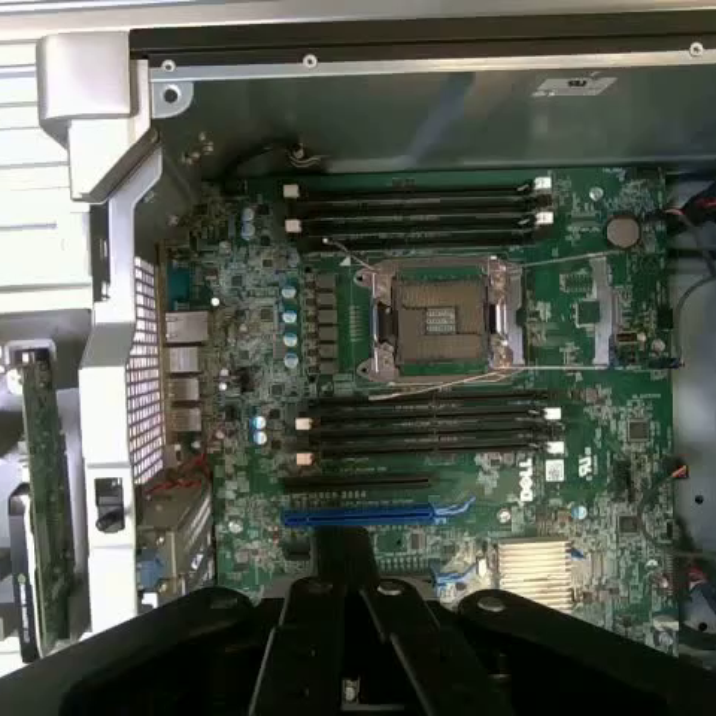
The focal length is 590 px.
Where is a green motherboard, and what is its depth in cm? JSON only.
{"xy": [530, 436], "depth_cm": 35.3}
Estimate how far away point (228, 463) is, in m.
0.359
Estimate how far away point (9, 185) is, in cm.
37.9
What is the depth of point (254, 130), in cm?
27.7
